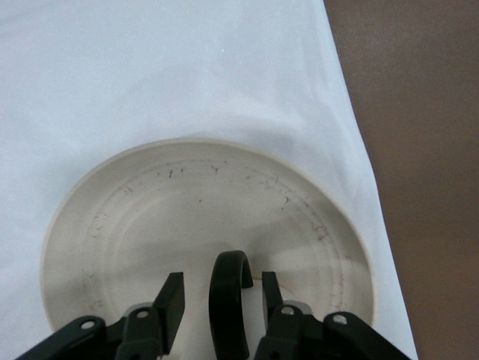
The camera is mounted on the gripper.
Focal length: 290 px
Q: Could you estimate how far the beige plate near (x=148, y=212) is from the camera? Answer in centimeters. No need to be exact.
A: The camera is 21 cm from the beige plate near (x=148, y=212).
